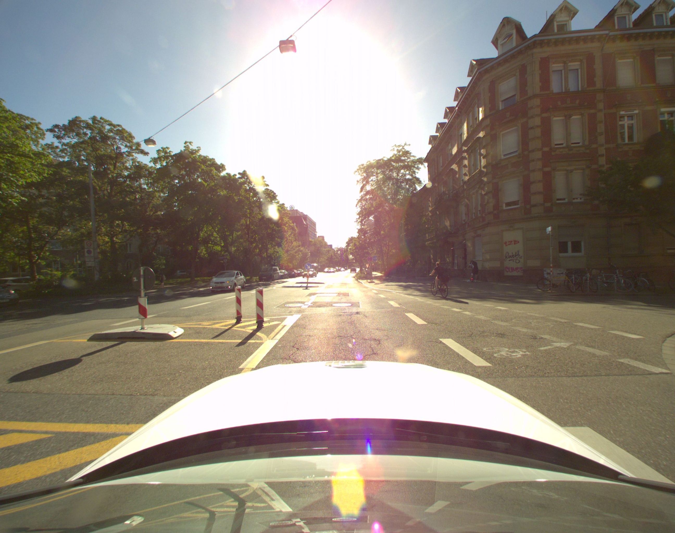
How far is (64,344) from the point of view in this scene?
5.23 m

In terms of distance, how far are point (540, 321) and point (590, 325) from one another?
0.94 m

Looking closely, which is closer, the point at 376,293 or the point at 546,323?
the point at 546,323

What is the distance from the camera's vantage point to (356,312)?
334 inches

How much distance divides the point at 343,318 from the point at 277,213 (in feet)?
88.2

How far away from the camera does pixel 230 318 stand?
7.62m

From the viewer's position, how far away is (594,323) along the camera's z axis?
20.3ft

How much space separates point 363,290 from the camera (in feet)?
56.1

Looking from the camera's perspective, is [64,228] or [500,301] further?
[64,228]

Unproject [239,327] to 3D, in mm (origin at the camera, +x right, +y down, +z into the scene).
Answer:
(-2776, 1658, 6837)

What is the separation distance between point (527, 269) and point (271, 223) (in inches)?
1164

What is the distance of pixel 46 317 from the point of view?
943 centimetres

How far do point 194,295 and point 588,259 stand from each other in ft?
81.9

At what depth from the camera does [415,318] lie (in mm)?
7318

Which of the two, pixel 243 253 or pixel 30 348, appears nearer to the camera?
pixel 30 348

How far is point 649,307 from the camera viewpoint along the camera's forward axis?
8259mm

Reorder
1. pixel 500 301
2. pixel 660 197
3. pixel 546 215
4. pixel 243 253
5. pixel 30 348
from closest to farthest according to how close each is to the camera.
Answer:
pixel 30 348 → pixel 500 301 → pixel 660 197 → pixel 546 215 → pixel 243 253

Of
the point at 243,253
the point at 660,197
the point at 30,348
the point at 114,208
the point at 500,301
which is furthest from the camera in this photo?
the point at 243,253

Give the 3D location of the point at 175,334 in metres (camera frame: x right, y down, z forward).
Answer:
(-3.73, 1.52, 5.64)

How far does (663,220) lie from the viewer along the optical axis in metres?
15.6

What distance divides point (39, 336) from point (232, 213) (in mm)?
22007

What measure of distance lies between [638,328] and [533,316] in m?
1.94

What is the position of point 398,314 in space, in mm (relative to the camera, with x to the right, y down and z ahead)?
(1759, 1544, 7931)
